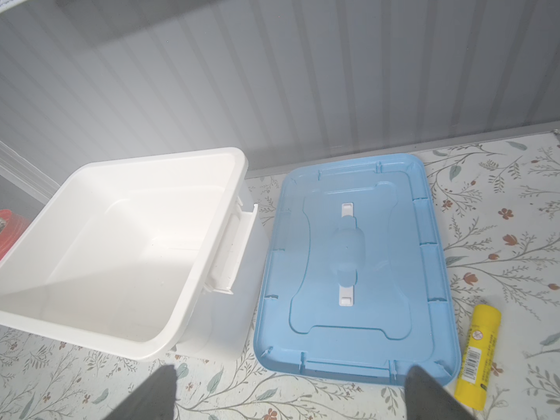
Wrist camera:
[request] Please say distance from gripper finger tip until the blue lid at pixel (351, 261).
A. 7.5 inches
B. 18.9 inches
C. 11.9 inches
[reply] C.
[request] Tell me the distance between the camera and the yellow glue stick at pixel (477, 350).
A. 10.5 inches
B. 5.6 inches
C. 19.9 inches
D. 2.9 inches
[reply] A.
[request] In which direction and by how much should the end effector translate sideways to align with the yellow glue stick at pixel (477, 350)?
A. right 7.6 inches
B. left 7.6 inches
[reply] A.
